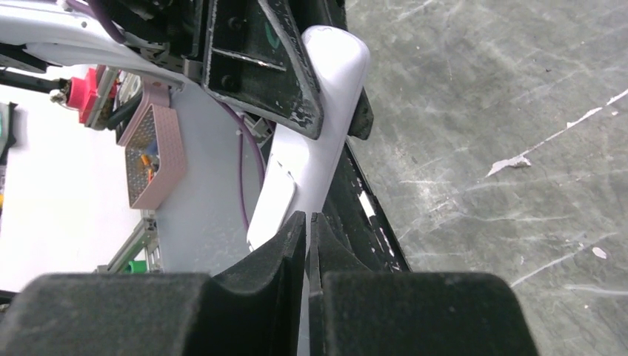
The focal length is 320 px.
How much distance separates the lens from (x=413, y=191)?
1.030 ft

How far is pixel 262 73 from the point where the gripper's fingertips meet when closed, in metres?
0.074

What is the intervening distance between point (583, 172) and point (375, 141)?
183 mm

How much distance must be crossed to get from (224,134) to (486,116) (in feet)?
1.363

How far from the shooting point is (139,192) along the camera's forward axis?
2.376ft

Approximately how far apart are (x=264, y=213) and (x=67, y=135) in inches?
118.14

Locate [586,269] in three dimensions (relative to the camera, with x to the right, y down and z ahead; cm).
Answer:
(18.5, 6.4, 22.0)

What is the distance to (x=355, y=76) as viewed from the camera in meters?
0.139

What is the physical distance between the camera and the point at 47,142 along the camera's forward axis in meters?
2.384

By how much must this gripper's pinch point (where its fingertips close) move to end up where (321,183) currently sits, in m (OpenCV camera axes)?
(0.006, -0.015, 0.015)

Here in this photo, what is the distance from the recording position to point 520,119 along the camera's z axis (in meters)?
0.259

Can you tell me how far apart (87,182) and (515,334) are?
283.1 centimetres

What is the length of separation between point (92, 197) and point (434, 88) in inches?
102.41

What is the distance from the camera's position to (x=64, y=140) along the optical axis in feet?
7.959

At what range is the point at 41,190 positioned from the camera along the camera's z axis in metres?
2.177

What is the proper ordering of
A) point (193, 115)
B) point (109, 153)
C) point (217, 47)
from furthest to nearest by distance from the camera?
point (109, 153), point (193, 115), point (217, 47)

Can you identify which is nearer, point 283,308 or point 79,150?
point 283,308

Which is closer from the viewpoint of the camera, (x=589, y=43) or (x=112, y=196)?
(x=589, y=43)

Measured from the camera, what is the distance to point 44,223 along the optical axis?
2068 millimetres

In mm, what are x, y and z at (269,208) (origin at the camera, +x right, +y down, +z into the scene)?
(-28, 18, 180)

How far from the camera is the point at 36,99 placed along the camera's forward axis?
8.388ft

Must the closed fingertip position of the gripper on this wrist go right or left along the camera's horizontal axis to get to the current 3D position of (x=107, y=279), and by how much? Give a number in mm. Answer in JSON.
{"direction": "left", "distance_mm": 16}

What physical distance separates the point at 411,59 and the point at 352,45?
0.726 feet

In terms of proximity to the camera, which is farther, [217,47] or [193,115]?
[193,115]

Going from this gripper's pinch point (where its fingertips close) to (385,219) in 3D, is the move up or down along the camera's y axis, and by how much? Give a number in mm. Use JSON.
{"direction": "down", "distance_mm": 25}

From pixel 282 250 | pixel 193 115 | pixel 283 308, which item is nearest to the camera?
pixel 283 308

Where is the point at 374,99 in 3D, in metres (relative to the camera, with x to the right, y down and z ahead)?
(0.061, -0.086, 0.359)
